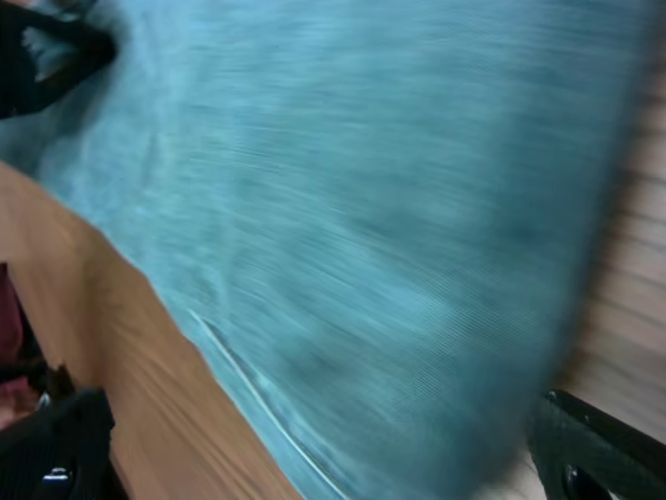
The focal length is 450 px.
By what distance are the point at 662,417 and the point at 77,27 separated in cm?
37.3

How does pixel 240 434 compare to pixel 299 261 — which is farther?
pixel 240 434

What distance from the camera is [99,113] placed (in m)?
0.304

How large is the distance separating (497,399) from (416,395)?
21 millimetres

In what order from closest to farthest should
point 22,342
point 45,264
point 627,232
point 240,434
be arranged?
1. point 627,232
2. point 240,434
3. point 45,264
4. point 22,342

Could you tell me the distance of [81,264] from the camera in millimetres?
488

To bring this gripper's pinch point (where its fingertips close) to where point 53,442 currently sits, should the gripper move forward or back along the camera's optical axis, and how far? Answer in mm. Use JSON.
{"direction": "back", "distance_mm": 21}

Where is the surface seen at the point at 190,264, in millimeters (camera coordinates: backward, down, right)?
(-193, 6, -62)

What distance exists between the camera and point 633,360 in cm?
12.4

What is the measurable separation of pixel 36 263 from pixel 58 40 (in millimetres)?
473

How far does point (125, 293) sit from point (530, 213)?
0.370 metres

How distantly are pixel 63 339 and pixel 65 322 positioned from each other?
0.037 m

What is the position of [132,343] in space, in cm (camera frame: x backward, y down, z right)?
(-39.6, 8.4, -17.9)

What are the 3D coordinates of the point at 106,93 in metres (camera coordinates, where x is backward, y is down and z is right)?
(-0.305, -0.108, -0.158)

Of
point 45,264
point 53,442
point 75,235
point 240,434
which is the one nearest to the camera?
point 53,442

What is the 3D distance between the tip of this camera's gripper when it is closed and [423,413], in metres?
0.042

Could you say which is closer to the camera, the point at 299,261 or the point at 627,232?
the point at 627,232

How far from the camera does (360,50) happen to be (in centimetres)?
13.3

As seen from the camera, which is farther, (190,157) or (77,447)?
(190,157)

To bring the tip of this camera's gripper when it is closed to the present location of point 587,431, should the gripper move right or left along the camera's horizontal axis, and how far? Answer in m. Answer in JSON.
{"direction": "right", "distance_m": 0.046}

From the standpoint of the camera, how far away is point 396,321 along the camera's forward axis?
0.125 meters

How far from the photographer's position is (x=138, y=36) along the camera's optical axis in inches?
11.36

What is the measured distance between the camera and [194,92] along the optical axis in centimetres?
19.0

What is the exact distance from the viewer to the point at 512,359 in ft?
0.386

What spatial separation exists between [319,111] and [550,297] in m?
0.087

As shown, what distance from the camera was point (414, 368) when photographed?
0.124m

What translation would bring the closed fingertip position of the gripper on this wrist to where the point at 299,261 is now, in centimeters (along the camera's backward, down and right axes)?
(-5.4, -3.0, -0.8)
